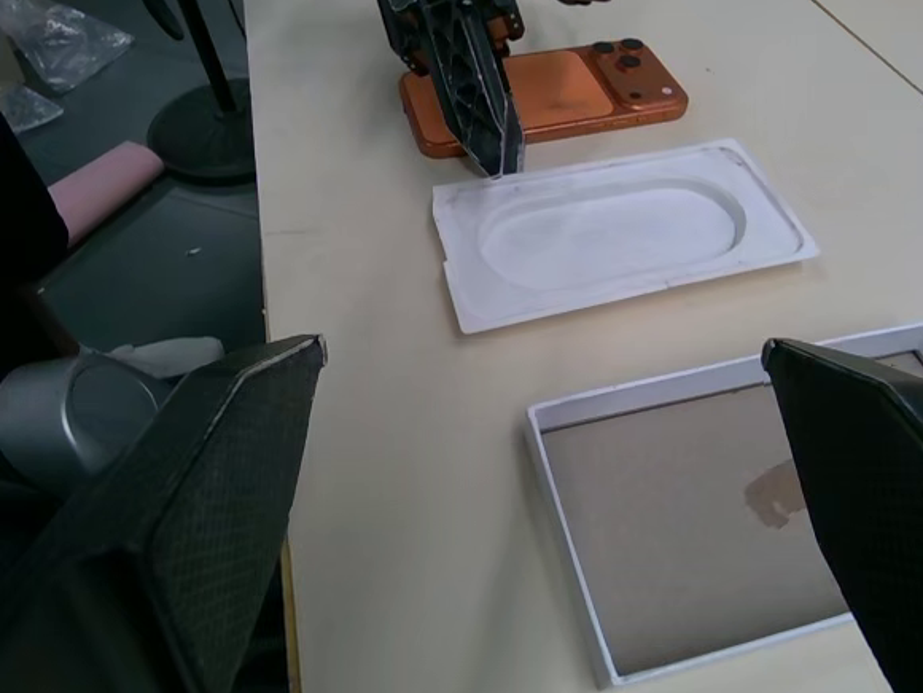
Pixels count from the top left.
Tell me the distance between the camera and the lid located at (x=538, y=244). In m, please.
0.30
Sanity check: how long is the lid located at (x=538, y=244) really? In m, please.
0.17
